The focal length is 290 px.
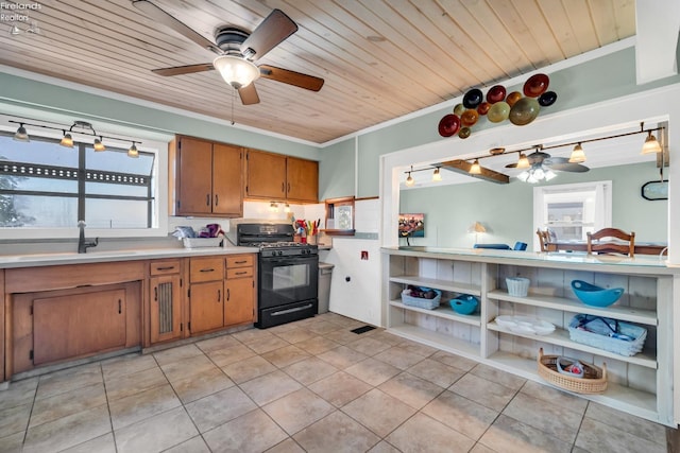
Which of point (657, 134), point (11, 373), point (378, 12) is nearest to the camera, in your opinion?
point (378, 12)

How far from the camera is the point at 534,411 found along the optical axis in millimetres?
1937

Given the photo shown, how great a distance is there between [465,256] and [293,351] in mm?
1881

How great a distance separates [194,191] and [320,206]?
1.79 metres

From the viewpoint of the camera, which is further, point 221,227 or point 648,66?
point 221,227

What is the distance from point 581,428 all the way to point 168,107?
14.5 ft

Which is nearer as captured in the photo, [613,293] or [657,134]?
[613,293]

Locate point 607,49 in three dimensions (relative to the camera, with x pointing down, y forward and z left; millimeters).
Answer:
(-1253, 2061, -1887)

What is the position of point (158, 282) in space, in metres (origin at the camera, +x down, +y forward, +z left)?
(0.55, 2.87, 1.78)

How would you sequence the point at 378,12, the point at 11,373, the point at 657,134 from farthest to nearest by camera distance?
the point at 657,134 > the point at 11,373 > the point at 378,12

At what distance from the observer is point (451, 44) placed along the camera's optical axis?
2057mm

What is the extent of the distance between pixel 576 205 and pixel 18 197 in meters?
7.74

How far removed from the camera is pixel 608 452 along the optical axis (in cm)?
157

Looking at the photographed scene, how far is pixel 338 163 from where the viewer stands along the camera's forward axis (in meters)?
4.21

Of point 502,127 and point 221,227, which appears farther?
point 221,227

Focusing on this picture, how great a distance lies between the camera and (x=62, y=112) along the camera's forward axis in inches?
104

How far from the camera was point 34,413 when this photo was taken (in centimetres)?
190

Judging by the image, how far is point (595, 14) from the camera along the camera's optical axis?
5.79 feet

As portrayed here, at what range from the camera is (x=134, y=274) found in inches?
108

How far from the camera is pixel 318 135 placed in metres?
4.10

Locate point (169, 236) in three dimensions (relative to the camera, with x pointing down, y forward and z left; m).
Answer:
(0.11, 3.46, 2.02)

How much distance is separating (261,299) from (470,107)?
301 cm

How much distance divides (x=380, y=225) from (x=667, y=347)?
246 cm
